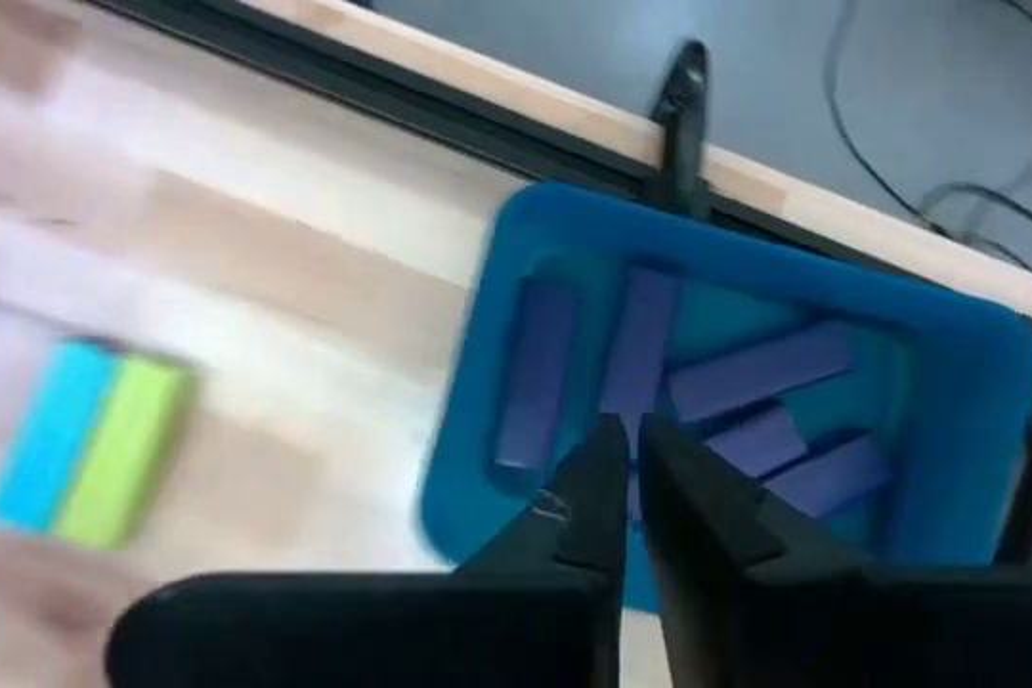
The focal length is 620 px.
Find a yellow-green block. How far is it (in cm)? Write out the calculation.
Location: (90, 450)
Opposite edges: (88, 546), (160, 363)
Apparent size = sqrt((160 - 88)^2 + (546 - 363)^2) = 197 px
Real size: about 7.2 cm
Distance = focal length * real size / apparent size = 620 * 7.2 / 197 = 22.7 cm
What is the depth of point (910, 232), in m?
0.262
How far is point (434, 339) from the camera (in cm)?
25.0
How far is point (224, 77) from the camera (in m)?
0.245
